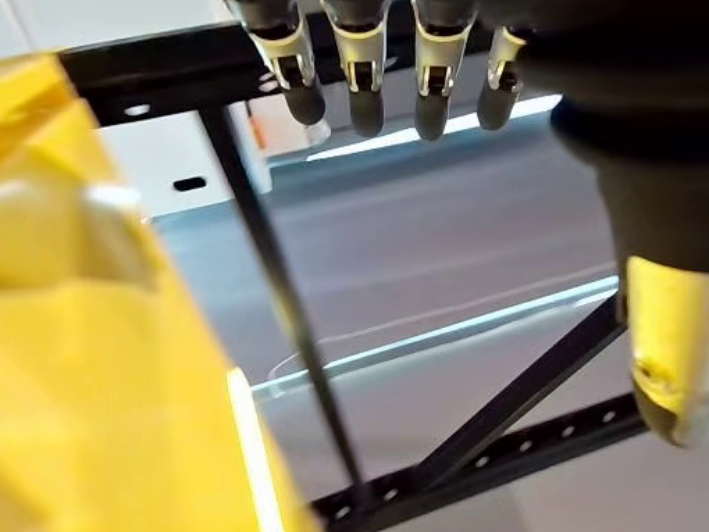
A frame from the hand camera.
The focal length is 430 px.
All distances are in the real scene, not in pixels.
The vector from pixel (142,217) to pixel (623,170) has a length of 172 mm.
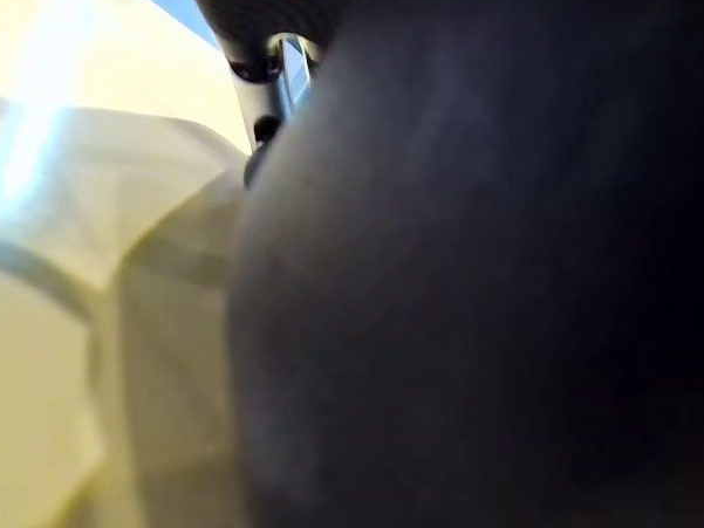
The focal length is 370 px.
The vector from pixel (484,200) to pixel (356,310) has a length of 35 mm.
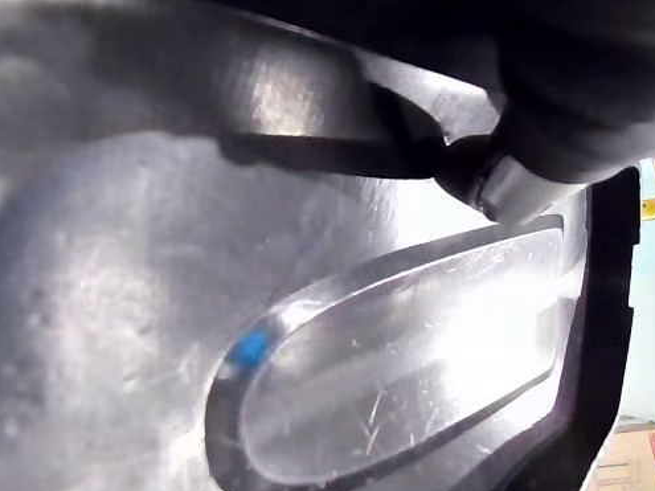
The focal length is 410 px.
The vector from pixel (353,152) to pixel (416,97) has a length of 21 mm.
